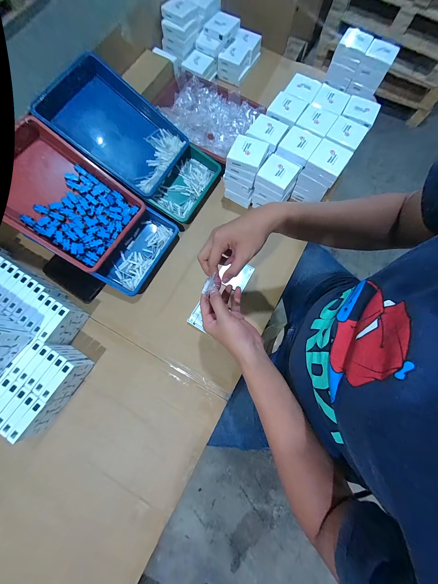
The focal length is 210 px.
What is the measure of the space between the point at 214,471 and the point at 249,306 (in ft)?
3.38

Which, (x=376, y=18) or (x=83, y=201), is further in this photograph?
(x=376, y=18)

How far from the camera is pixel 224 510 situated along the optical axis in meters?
1.07

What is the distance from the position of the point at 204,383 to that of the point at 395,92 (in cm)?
240.4

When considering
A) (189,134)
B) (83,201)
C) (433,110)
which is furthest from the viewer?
(433,110)

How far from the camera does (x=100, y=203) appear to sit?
21.36 inches

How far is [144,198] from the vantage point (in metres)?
0.57

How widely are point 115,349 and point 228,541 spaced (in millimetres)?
1254

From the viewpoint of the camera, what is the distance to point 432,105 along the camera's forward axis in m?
1.62

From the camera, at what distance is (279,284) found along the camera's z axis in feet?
1.94

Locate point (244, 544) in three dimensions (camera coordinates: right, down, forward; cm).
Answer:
(12.9, 127.8, 104.4)

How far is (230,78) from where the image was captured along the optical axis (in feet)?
2.45

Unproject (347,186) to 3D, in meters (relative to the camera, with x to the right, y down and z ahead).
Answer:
(1.059, -0.864, 1.697)

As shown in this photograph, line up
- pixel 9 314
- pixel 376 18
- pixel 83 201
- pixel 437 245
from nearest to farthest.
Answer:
pixel 437 245 → pixel 9 314 → pixel 83 201 → pixel 376 18

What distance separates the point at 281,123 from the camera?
0.55 m

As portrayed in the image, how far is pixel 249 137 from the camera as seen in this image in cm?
53.4

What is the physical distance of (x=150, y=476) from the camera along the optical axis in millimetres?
481

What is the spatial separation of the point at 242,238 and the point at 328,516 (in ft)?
1.30

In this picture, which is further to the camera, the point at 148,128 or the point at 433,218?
the point at 148,128

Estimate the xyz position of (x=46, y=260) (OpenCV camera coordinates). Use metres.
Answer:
(-0.489, -0.089, 0.583)

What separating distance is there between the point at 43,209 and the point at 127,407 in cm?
52.3

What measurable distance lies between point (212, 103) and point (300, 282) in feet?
2.18

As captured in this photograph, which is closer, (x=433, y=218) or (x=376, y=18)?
(x=433, y=218)
